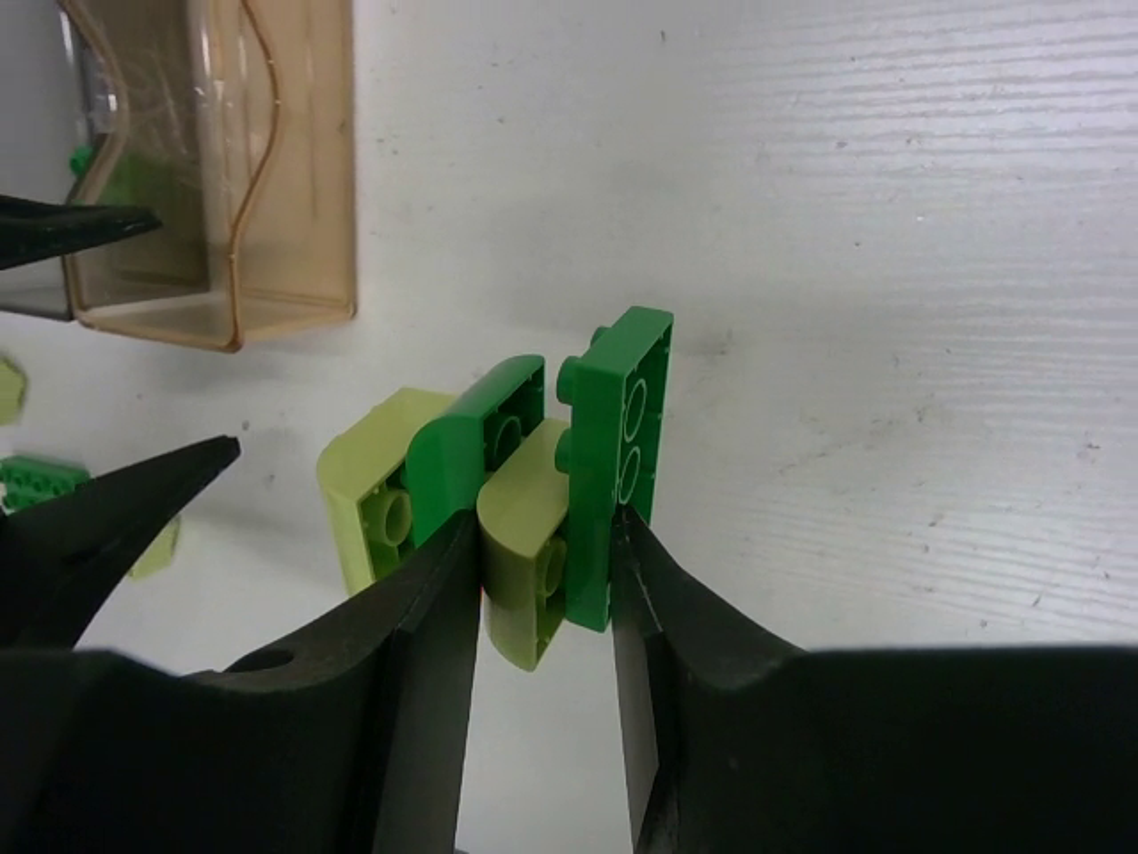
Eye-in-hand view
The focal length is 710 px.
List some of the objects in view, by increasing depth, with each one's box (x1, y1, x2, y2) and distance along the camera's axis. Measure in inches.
clear plastic container: [60, 0, 356, 350]; 11.1 in
clear plastic container: [0, 0, 85, 320]; 11.9 in

